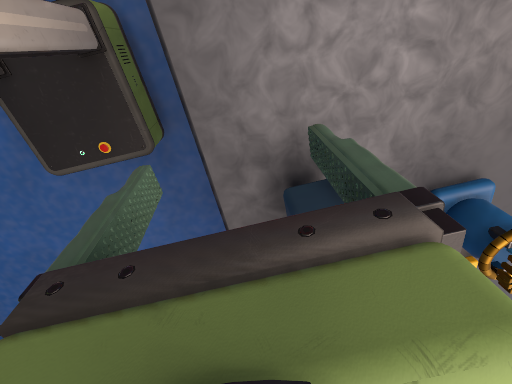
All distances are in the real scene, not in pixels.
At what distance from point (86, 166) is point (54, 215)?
65.4 centimetres

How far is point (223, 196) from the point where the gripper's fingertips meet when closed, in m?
0.451

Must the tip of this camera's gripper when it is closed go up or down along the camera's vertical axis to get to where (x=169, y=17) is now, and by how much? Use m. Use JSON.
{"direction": "up", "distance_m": 0.278}

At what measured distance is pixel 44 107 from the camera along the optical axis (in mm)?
978

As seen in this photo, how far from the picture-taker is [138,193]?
153 millimetres

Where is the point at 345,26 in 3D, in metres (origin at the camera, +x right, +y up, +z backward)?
(0.164, 0.304, -0.475)

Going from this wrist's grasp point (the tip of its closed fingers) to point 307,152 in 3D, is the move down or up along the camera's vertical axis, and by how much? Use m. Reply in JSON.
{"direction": "up", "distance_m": 0.068}

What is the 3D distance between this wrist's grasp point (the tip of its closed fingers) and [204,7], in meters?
0.397

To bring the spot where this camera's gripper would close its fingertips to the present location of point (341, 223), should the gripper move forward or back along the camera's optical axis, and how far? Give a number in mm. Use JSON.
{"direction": "back", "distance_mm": 114}

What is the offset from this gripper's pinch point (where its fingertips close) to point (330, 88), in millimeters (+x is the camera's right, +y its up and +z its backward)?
(168, 189, -343)

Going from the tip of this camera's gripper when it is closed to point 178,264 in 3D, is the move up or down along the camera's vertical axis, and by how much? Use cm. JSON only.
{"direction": "down", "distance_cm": 4.1}

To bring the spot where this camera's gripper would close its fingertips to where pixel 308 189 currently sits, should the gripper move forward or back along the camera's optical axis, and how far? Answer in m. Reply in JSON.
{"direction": "forward", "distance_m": 0.339}

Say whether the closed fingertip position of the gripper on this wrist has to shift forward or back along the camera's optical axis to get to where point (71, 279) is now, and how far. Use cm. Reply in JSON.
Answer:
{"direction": "back", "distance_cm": 11.0}

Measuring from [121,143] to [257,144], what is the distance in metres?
0.756

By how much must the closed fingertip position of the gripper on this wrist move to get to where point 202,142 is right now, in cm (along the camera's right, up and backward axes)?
(-9.9, 8.5, -37.5)

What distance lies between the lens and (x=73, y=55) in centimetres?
90.5

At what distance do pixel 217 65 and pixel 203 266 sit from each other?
0.497 metres

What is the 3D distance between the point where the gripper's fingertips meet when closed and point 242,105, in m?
0.377

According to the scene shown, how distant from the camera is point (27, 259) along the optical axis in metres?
1.648

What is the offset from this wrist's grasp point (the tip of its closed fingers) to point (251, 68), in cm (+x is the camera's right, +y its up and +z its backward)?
(0.8, 21.4, -31.2)
